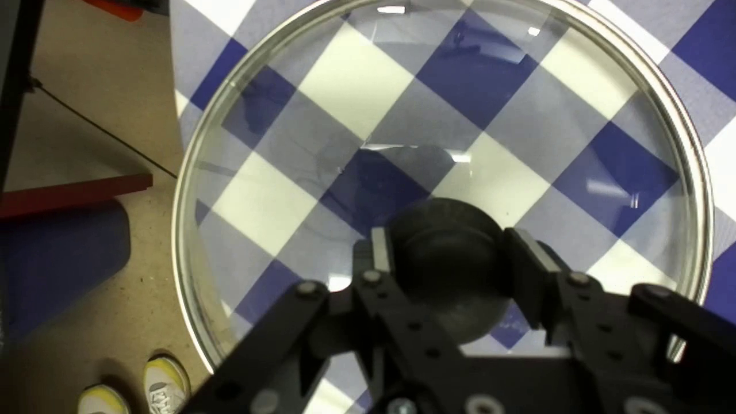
The depth of the spot at pixel [594, 115] is 8.1 in.
Seen from the camera, of the spot at pixel [83, 367] and the dark round knob near [448, 273] the further one is the spot at pixel [83, 367].
The spot at pixel [167, 100] has a depth from the camera of 39.3 in.
When the spot at pixel [655, 18] and the spot at pixel [145, 97] are compared by distance to the camera, the closer is the spot at pixel [655, 18].
The depth of the spot at pixel [643, 106] is 7.9 in.
